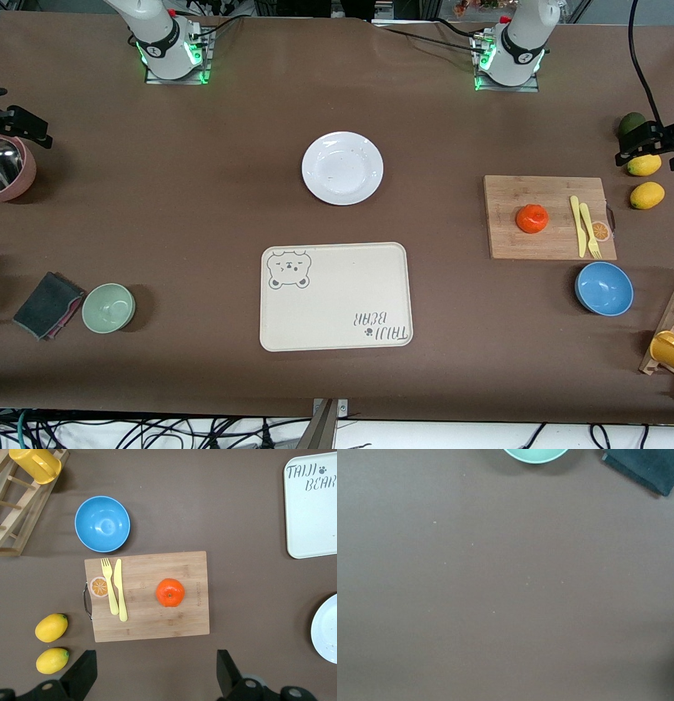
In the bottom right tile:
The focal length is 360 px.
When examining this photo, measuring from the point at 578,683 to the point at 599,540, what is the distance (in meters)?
0.236

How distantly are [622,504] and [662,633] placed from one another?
216 millimetres

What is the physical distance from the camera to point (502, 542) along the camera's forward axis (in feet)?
1.821

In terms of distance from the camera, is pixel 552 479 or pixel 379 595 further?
pixel 379 595

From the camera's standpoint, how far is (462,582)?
56.6 cm

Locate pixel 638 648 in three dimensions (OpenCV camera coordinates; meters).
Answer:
(0.217, 0.120, 0.559)

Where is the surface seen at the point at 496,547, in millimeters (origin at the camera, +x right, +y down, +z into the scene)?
(-13, -41, 556)

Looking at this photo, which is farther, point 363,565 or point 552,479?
point 363,565

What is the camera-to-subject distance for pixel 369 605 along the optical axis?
58.1 cm

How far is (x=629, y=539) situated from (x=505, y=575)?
0.199 metres

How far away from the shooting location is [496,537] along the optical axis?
21.83 inches

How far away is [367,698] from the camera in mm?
601

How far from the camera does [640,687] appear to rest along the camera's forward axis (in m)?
0.566

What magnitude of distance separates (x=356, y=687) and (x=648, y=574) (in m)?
0.515

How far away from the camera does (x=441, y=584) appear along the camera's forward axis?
22.41 inches

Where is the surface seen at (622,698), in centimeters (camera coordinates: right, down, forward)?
(19.8, 20.8, 57.0)

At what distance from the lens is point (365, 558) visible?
572mm

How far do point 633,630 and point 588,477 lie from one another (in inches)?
9.74

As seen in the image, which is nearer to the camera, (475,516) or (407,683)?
(475,516)

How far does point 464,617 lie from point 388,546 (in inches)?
6.32

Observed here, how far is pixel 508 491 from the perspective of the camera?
1.790ft
